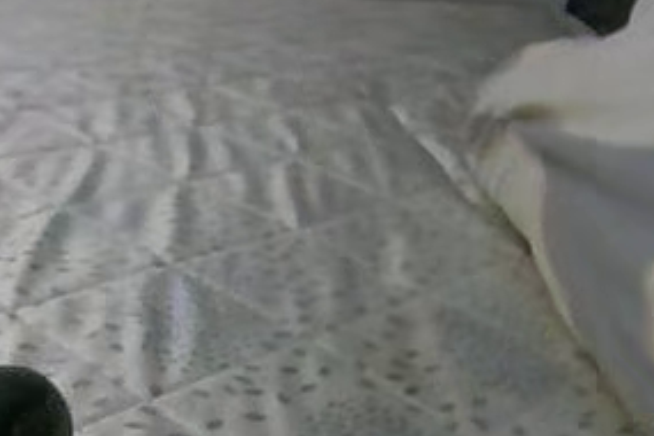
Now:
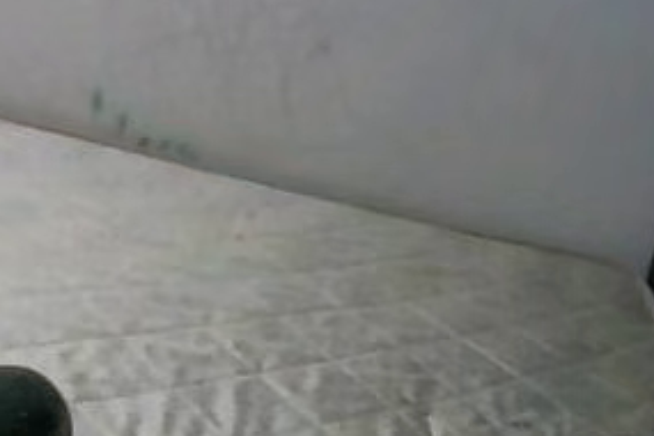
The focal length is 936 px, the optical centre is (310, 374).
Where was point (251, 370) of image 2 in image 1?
[196, 83]
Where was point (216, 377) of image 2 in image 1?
[163, 88]
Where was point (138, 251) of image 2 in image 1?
[45, 19]
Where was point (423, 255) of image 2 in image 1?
[340, 11]
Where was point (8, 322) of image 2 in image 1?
out of view
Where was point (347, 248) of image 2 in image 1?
[262, 10]
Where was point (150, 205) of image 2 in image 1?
out of view
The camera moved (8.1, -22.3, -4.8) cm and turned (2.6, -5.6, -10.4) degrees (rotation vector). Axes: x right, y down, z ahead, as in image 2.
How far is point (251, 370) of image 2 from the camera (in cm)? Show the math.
In image 1: (196, 83)
Lens distortion: small
With the camera's turn undone = (196, 83) rotated by (-2.6, 5.6, 10.4) degrees = (338, 123)
Shift in y = 123 - 370 = -247 px
Pixels from centre = 123 - 374 = -251 px
Depth = (focal length * move down - pixels from centre * move ahead) / shift = (936 * (-22.3) - (-251) * (-4.8)) / (-247) = (-20872.8 - 1204.8) / (-247) = -22077.6 / (-247) = 89.4 cm
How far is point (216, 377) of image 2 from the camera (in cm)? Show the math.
In image 1: (163, 88)
Lens distortion: small
With the camera's turn undone = (163, 88) rotated by (-2.6, 5.6, 10.4) degrees = (305, 123)
Shift in y = 123 - 377 = -254 px
Pixels from centre = 123 - 374 = -251 px
Depth = (focal length * move down - pixels from centre * move ahead) / shift = (936 * (-22.3) - (-251) * (-4.8)) / (-254) = (-20872.8 - 1204.8) / (-254) = -22077.6 / (-254) = 86.9 cm
